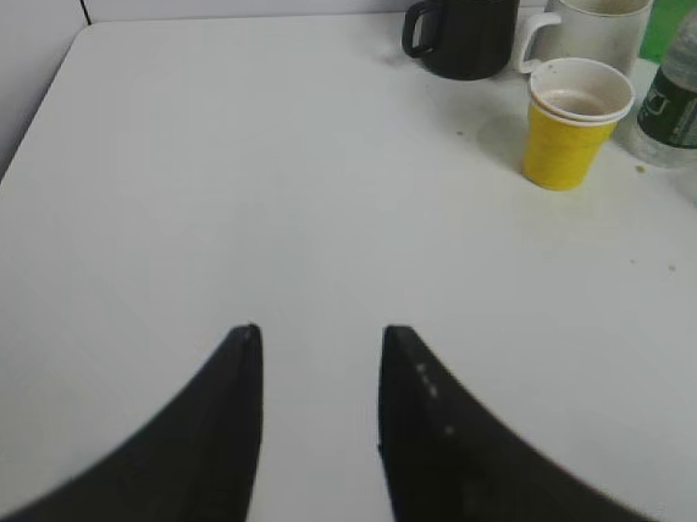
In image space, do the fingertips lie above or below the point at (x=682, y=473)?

above

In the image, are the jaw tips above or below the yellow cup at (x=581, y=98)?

below

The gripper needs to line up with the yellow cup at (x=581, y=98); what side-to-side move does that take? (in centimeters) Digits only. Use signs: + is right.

20.5

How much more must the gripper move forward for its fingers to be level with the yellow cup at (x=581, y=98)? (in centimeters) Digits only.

36.5

